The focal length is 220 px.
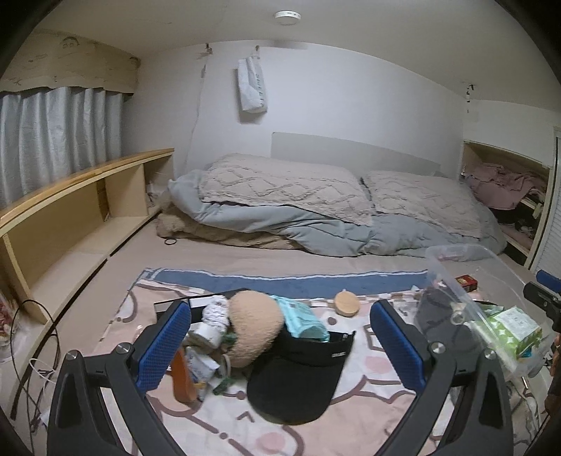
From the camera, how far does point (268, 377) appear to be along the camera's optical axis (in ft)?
1.04

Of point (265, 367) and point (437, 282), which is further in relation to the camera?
point (437, 282)

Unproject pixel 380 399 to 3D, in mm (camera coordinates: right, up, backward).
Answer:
(185, -287, -281)

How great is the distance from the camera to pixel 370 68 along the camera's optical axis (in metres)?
0.86

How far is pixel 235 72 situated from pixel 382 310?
124.2 centimetres

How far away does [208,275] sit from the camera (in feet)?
1.93

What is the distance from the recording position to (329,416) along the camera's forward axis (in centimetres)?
26.3

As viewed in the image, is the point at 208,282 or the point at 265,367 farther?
the point at 208,282

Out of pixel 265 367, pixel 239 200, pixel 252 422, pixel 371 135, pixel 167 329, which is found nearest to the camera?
pixel 167 329

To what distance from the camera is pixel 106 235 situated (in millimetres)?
678

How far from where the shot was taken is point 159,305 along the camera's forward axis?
37.1cm

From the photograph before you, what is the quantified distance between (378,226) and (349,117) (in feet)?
2.21

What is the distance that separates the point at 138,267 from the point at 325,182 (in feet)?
2.43

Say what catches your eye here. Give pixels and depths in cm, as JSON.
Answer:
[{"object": "cartoon blanket", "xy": [368, 371], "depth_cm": 34.1}]

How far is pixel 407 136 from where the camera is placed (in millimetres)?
1055

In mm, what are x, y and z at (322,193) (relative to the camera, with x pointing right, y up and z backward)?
(163, 176, -784)

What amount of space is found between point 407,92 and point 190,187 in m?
1.34

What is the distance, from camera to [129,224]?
2.530ft
